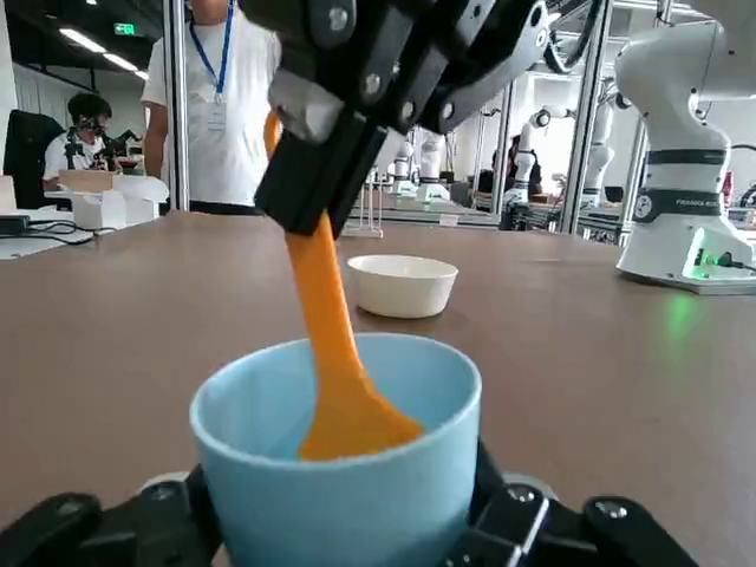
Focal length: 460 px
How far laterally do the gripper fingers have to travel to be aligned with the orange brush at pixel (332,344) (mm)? 5 to the left
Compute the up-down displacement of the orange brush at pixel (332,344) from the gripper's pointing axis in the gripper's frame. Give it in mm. 38 up
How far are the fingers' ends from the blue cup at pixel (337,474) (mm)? 74
